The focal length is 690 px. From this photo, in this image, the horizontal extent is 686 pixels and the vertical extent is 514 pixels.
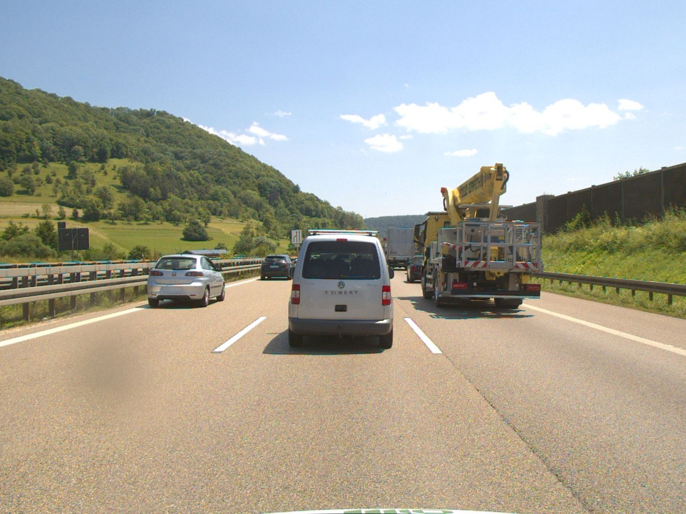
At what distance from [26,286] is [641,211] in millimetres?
32575

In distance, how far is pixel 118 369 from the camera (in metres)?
9.15

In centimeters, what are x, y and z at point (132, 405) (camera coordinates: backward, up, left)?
(-694, -141, 209)

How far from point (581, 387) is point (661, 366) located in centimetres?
217

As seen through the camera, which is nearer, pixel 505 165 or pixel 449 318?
pixel 449 318

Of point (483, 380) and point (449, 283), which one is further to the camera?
point (449, 283)

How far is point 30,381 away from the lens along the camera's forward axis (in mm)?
8286

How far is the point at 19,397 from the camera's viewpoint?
24.3 feet

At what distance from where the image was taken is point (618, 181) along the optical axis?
134 ft

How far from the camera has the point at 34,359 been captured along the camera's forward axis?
999cm

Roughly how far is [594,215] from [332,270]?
37968 millimetres

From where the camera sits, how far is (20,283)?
58.5ft

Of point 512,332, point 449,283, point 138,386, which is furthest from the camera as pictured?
point 449,283

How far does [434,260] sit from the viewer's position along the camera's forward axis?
21241 millimetres

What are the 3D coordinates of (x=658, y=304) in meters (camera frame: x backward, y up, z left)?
(-20.06, -1.33, -9.26)

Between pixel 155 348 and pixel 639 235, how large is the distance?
2787 cm

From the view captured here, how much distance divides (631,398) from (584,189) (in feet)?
138

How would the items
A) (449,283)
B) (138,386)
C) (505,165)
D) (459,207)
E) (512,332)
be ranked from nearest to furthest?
(138,386)
(512,332)
(505,165)
(449,283)
(459,207)

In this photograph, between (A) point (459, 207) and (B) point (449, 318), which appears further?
(A) point (459, 207)

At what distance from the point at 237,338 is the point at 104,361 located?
3.06 m

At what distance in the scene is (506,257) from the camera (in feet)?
60.6

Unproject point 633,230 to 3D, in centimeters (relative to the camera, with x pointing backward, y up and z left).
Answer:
(-3388, 124, -1440)

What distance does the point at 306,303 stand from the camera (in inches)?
423
